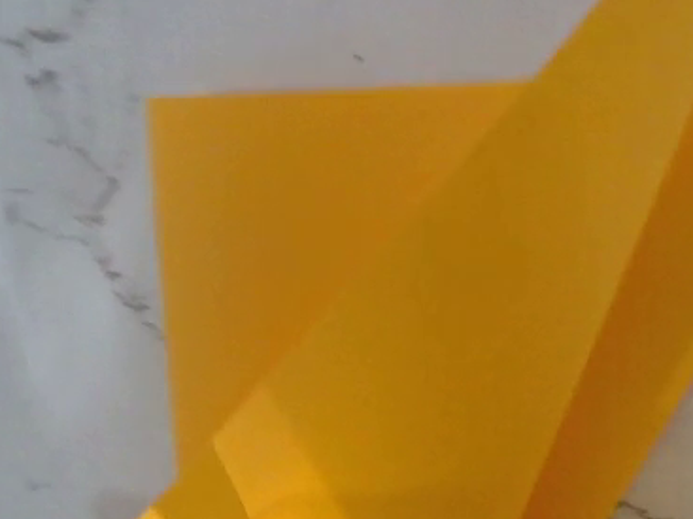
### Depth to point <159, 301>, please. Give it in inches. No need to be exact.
about 5 in

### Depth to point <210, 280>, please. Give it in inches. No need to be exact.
about 4 in

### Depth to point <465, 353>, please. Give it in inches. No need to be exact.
about 3 in

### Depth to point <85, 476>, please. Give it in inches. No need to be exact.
about 5 in

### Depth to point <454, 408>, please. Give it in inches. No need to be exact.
about 3 in

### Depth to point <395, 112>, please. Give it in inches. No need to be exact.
about 4 in

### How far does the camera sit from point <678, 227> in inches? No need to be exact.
about 3 in

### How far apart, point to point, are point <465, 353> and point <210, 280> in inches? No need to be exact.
about 2 in

